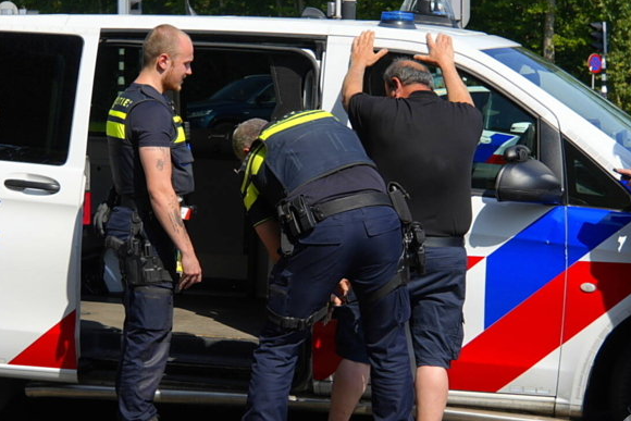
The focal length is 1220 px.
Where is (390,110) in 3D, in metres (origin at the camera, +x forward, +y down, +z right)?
(4.74, -0.39, 0.29)

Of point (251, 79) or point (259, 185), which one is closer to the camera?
point (259, 185)

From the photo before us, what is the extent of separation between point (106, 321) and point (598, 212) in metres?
2.38

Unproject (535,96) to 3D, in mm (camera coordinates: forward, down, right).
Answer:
(4988, -465, 897)

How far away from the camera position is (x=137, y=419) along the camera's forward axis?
16.2 feet

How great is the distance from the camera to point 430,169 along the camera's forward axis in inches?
185

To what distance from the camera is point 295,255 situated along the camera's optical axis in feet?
14.7

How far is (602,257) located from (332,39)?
144 cm

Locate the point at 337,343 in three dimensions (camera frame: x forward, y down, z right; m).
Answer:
(4.88, 0.53, 0.09)

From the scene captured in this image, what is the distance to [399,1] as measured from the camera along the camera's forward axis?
114ft

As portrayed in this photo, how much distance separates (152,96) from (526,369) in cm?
185

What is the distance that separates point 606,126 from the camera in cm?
512

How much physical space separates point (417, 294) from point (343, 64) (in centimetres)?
104

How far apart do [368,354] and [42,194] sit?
1532 millimetres

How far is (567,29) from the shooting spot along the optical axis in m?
34.7

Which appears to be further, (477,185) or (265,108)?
(265,108)

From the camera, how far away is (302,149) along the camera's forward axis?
450 cm

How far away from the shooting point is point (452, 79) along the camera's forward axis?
15.9 ft

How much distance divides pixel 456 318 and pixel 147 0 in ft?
130

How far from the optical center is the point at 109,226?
16.1 ft

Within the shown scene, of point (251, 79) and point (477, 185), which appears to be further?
point (251, 79)
